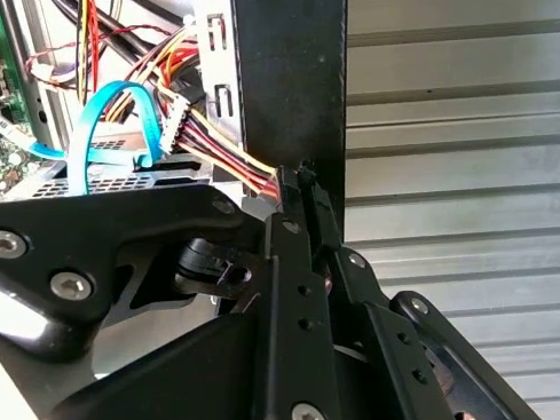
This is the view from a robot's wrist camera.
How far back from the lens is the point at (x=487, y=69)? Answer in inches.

13.0in

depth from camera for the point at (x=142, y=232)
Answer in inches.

3.6in

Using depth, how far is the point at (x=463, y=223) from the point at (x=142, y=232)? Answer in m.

0.339m

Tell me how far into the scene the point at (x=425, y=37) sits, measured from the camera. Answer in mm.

318mm

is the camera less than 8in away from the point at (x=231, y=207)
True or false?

True

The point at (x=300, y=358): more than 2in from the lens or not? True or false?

True

